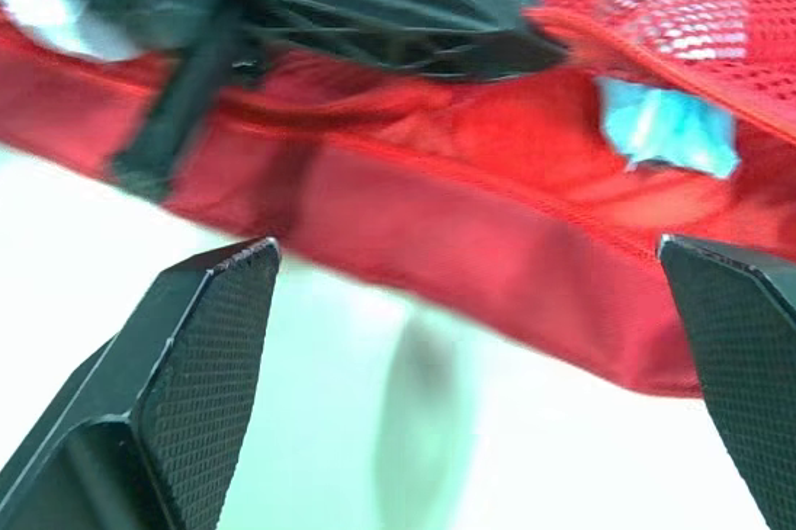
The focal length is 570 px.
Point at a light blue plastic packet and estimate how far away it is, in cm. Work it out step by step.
Location: (652, 124)
Edges: (602, 121), (733, 137)
Apparent span = √((733 - 602)² + (137 - 121)²) = 132 px
True span ≈ 3.8 cm
Depth = focal length × true span / apparent span = 570 × 3.8 / 132 = 16.4 cm
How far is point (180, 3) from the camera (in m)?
0.124
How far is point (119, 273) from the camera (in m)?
0.166
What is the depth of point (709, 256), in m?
0.085
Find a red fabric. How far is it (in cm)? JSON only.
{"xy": [484, 199], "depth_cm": 15.5}
